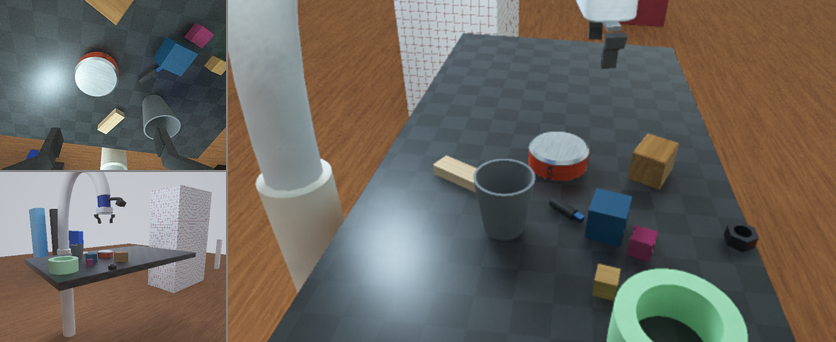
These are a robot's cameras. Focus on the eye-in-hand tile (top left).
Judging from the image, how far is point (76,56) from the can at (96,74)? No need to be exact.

distance from point (76,56) to the can at (96,74) is roughly 6 cm

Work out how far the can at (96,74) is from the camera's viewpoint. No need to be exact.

In this image, the depth of the can at (96,74) is roughly 26 cm.

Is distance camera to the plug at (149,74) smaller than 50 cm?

Yep.

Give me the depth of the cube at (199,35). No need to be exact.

By my estimate, the cube at (199,35) is 23 cm from the camera.

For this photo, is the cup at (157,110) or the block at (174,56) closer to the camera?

Looking at the cup at (157,110) and the block at (174,56), the camera sits closer to the block.

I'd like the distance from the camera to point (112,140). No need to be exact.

The range from the camera to point (112,140) is 41 cm.

